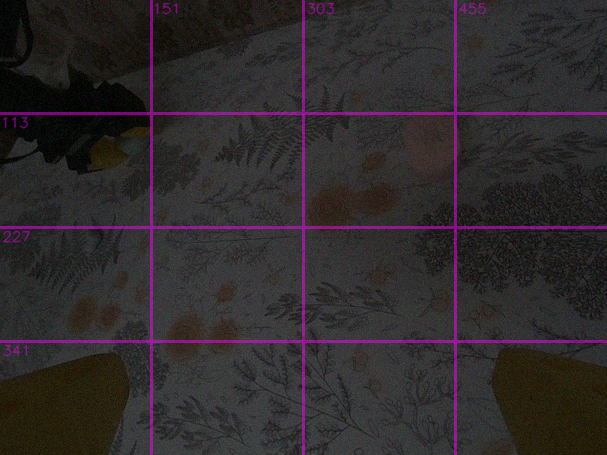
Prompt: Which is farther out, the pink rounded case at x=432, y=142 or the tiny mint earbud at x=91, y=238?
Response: tiny mint earbud

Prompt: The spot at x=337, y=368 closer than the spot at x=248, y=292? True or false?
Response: true

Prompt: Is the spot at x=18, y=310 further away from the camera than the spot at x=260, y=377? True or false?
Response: true

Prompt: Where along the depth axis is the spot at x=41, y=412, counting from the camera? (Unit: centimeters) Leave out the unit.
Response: 6.5

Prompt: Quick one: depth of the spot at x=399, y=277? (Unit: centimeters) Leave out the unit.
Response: 27.4

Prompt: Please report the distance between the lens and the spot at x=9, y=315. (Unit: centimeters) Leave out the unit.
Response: 44.5

